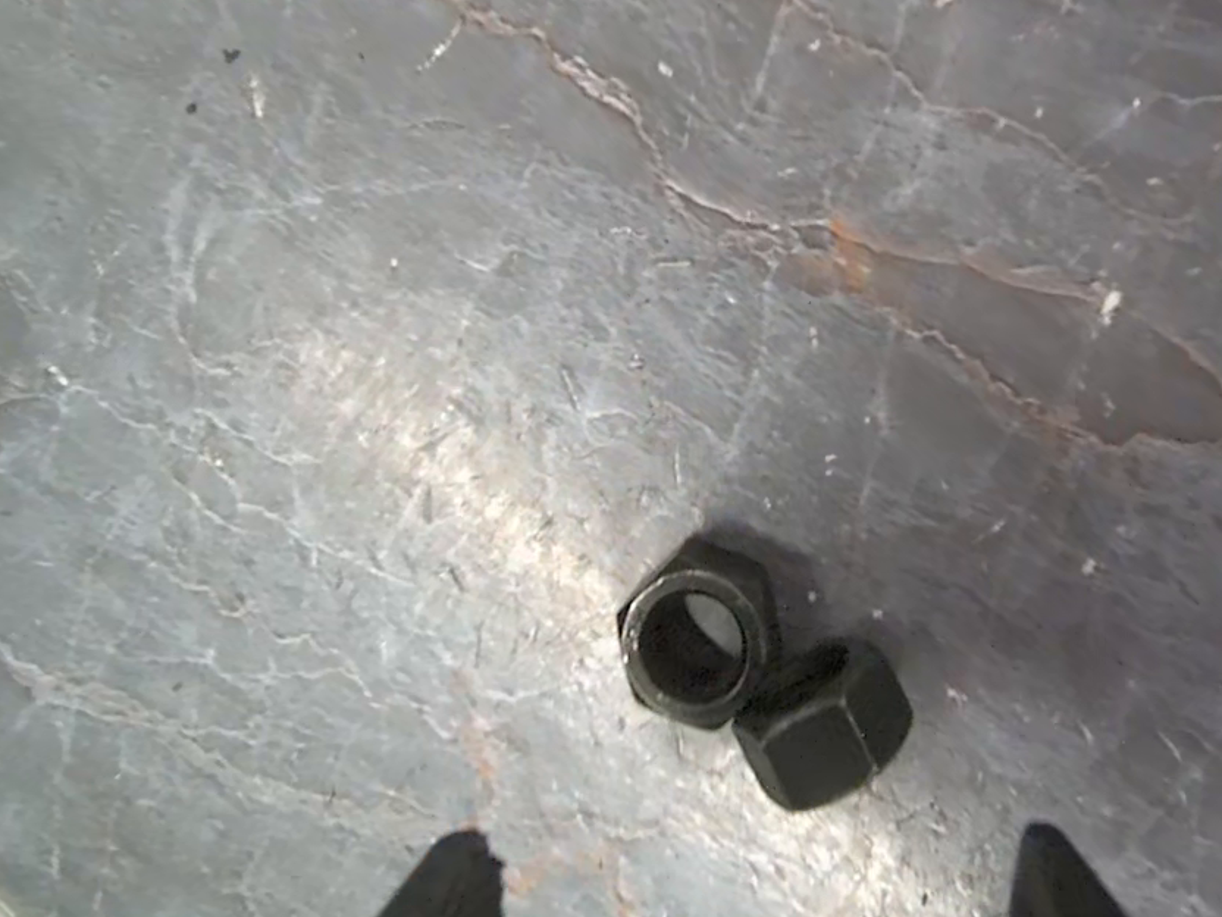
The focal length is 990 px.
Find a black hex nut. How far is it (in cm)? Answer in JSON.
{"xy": [832, 722], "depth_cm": 12.4}
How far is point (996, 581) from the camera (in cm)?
14.1
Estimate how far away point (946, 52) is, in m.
0.138
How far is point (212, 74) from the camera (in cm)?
15.1
